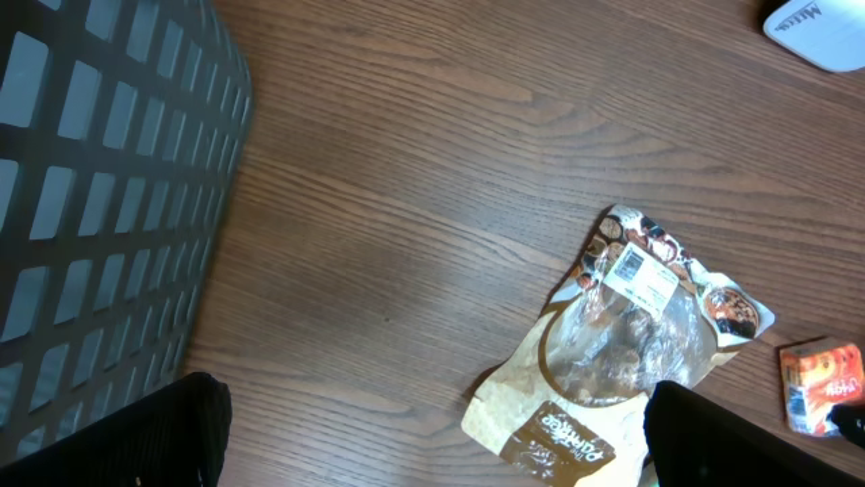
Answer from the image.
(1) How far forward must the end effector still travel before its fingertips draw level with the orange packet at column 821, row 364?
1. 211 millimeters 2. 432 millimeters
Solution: 1
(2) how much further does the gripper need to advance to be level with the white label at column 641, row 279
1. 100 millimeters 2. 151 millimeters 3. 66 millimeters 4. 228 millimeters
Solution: 4
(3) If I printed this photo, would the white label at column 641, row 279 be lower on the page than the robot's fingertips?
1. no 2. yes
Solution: 1
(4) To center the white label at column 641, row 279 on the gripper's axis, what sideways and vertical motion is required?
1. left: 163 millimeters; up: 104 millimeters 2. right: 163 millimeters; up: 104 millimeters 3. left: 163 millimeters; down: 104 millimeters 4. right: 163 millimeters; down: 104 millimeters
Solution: 4
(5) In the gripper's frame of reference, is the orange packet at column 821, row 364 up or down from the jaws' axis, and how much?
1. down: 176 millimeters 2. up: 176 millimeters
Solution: 1
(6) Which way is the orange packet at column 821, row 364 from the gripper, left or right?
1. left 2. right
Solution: 2
